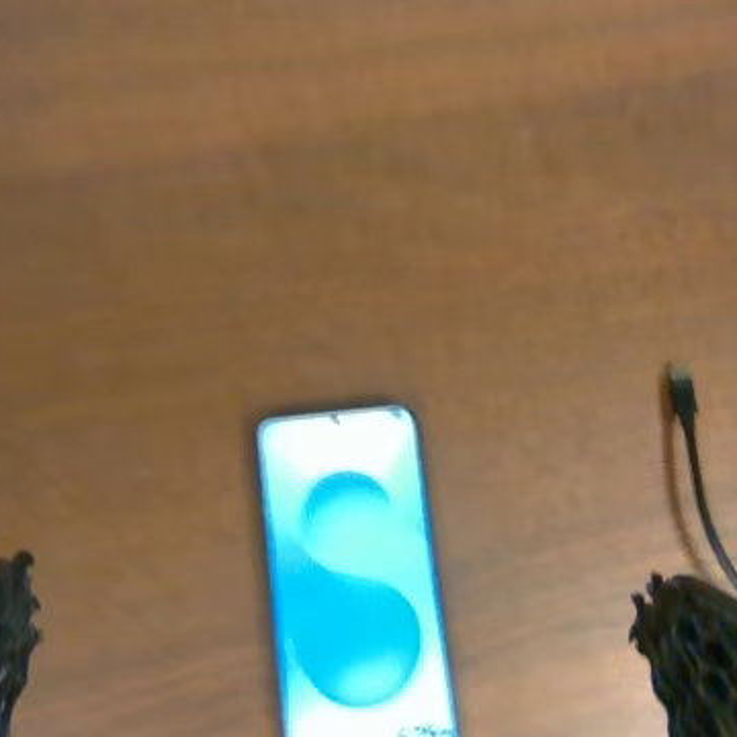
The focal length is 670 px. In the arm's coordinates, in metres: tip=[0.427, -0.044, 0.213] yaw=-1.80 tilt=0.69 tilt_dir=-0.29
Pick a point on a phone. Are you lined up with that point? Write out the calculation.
Phone: pixel (351, 570)
Spot straight below the gripper: (324, 553)
Offset right in the image ≈ 0.012 m
Offset up in the image ≈ -0.007 m
Image right, in the arm's axes = (cos(yaw), sin(yaw)) = (cos(-1.80), sin(-1.80)) = (-0.227, -0.974)
Image up, in the arm's axes = (-sin(yaw), cos(yaw)) = (0.974, -0.227)
Move = offset right * image right + offset up * image up = 0.012 * (-0.227, -0.974) + (-0.007) * (0.974, -0.227) = (-0.010, -0.010) m
Target = tip + move = (0.427, -0.044) + (-0.010, -0.010) = (0.417, -0.054) m
Distance to move = sqrt((-0.010)^2 + (-0.010)^2) = 0.014 m
Lined up (within 0.02 m)? 0.014 < 0.02, so yes
